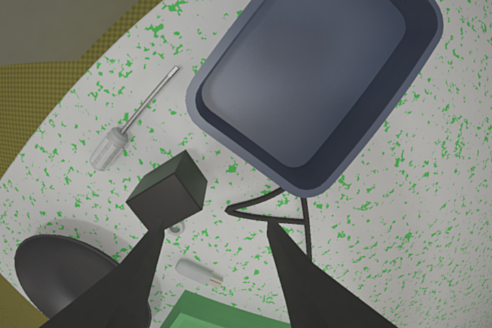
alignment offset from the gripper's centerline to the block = left by 3.2 cm, up by 0.5 cm
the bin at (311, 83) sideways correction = right by 7.9 cm
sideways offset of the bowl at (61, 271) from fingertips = left by 19.4 cm
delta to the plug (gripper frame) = left by 1.6 cm, down by 10.5 cm, forward by 9.7 cm
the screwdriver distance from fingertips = 12.2 cm
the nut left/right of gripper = left
